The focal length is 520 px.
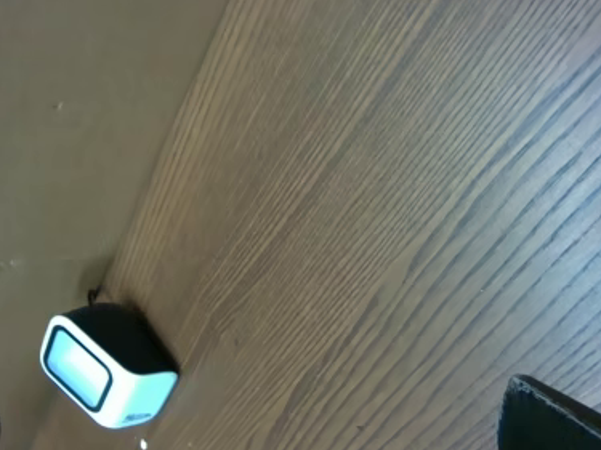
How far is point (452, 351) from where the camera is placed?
0.337m

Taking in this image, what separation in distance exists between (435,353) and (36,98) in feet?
1.128

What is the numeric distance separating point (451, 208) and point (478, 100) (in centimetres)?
6.6

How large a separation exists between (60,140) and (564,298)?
388mm

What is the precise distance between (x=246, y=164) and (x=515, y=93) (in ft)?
0.704

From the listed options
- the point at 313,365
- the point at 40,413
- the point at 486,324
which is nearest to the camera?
the point at 486,324

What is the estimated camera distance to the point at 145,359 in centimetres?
50.4

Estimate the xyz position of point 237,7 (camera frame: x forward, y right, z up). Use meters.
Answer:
(0.425, -0.052, 0.182)

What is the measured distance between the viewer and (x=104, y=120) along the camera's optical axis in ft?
1.445

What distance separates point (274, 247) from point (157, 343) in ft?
0.679

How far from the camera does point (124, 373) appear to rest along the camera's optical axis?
0.480 metres

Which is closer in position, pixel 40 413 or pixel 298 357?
pixel 298 357

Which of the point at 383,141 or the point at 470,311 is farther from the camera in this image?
the point at 383,141

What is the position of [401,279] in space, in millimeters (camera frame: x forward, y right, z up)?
(355, 66, -36)

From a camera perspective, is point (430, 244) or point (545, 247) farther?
point (430, 244)

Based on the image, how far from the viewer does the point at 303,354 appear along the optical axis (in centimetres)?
41.4

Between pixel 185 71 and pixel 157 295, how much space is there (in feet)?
0.759

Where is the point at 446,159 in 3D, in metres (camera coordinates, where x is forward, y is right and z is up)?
(0.327, 0.088, 0.040)

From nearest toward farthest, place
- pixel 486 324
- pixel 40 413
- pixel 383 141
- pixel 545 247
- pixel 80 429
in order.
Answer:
pixel 545 247
pixel 486 324
pixel 383 141
pixel 80 429
pixel 40 413

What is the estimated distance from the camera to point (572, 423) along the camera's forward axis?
79 millimetres

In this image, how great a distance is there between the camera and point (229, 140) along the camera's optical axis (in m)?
0.445

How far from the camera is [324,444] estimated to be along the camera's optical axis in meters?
0.410

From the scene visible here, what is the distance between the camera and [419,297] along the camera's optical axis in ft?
1.140
